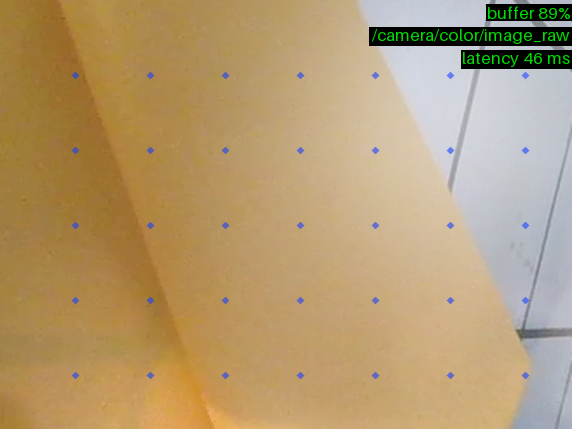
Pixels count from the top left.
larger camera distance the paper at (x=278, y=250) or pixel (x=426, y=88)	pixel (x=426, y=88)
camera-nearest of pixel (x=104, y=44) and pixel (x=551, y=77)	pixel (x=104, y=44)
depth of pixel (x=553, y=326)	12.1 inches
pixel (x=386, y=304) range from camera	3.7 inches
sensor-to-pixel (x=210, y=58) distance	3.2 inches
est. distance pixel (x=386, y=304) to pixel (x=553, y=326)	9.5 inches
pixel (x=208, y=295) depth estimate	3.6 inches
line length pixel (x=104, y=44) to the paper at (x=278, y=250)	1.3 inches
